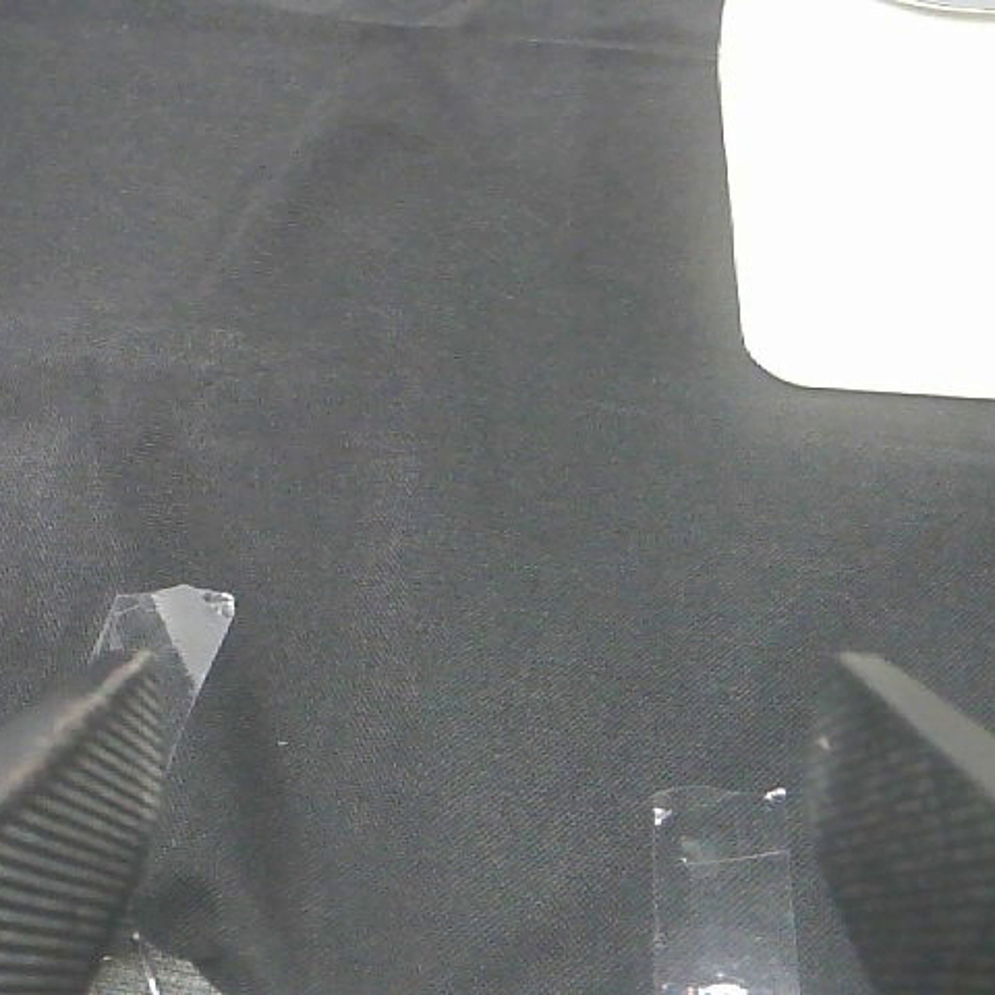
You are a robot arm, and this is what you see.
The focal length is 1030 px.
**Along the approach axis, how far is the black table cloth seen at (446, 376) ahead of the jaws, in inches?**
14.9 in

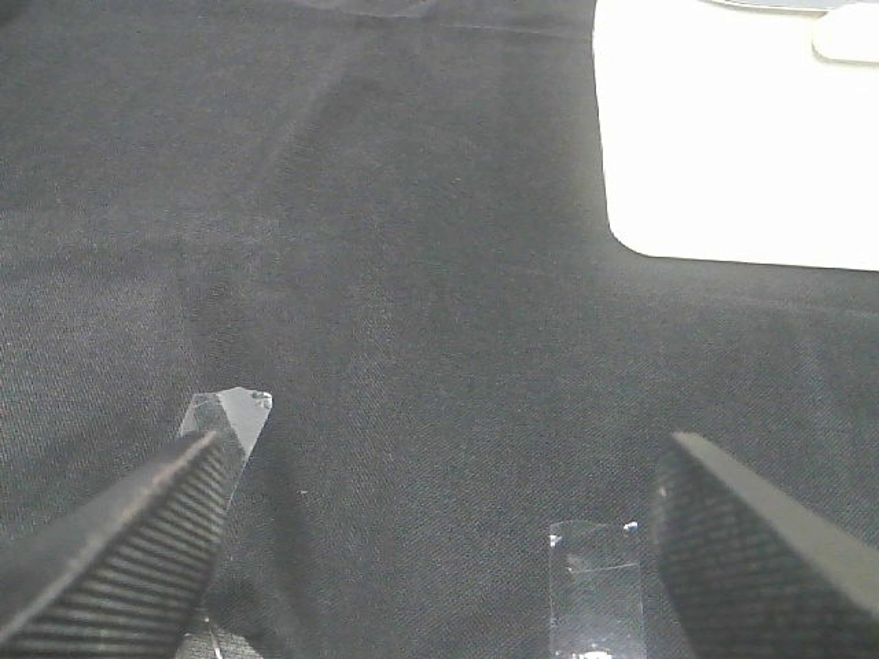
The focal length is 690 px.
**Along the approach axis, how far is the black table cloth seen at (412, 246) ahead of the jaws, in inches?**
15.0 in

